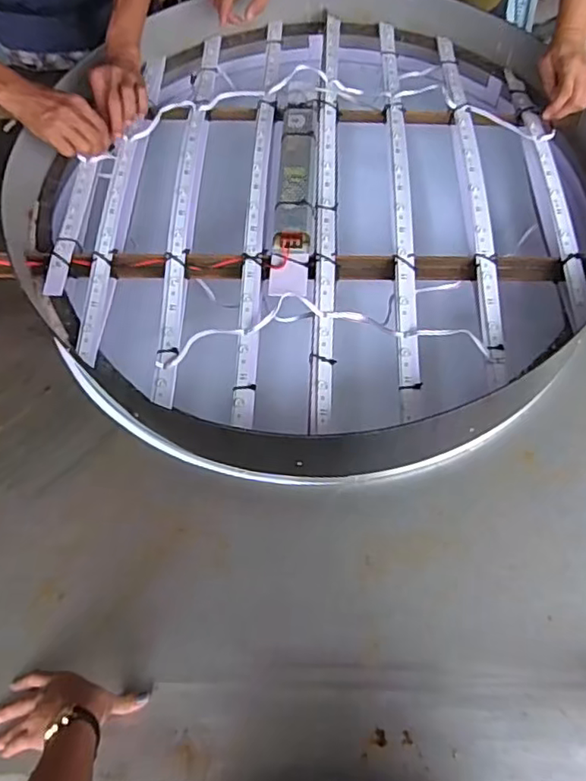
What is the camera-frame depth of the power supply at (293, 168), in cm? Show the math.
Edges: (297, 104), (291, 249)
True span across the line of sight ≈ 21.8 cm
Span in pixels = sqrt((297 - 291)^2 + (249 - 104)^2) = 145 px
Focal length ≈ 590 px
Depth = focal length * true span / span in pixels = 590 * 21.8 / 145 = 88.7 cm
